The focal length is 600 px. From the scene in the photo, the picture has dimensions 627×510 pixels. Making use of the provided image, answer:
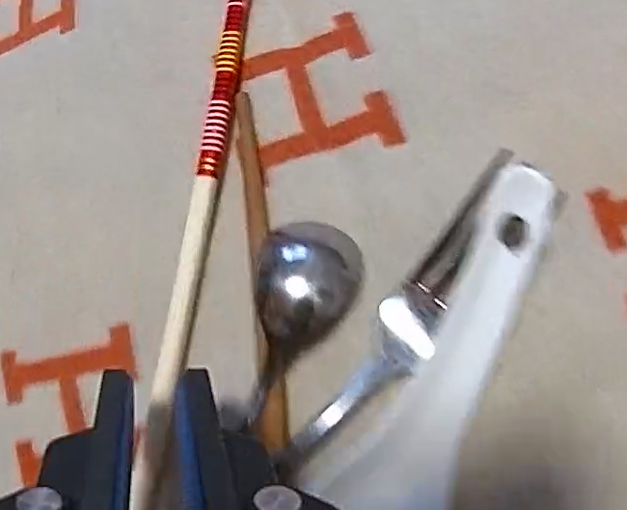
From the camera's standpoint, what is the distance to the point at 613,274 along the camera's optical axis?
0.14 m

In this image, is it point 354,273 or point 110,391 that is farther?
point 354,273

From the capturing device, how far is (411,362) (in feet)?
0.45

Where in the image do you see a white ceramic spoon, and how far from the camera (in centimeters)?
(457, 340), 12.7 centimeters

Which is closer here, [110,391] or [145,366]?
[110,391]

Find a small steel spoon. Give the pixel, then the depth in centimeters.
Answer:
(303, 282), 14.4 centimeters

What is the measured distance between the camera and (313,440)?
13.9 centimetres

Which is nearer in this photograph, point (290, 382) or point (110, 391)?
point (110, 391)

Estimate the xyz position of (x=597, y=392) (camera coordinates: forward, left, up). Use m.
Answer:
(0.133, -0.073, -0.033)

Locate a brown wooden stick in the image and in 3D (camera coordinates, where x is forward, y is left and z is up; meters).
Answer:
(251, 185), at (0.157, 0.017, 0.018)

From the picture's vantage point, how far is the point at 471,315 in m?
0.13

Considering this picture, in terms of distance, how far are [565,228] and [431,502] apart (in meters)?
0.07

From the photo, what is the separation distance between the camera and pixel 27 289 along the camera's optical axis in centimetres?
16.4

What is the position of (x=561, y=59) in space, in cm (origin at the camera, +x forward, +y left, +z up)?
(15.2, -7.4, 5.3)

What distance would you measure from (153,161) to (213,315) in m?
0.05

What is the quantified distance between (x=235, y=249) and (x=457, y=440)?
7.5 cm

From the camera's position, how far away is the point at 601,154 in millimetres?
145

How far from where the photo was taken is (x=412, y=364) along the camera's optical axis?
5.34 inches

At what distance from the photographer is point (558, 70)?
0.15 meters

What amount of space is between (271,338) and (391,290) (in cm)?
3.2

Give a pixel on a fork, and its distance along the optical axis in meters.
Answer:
(399,329), 0.138 meters
